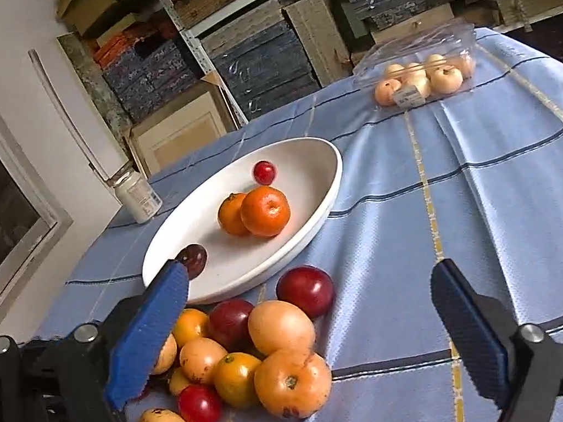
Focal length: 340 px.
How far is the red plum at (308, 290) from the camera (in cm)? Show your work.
Actual span ≈ 4.0 cm
Opposite edges: (283, 275), (332, 304)
Span in the image = sqrt((332 - 283)^2 + (304 - 275)^2) = 57 px
Depth = focal length * actual span / span in the image = 340 * 4.0 / 57 = 23.9 cm
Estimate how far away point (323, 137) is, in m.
0.485
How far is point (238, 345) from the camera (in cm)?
21.9
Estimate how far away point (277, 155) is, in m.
0.448
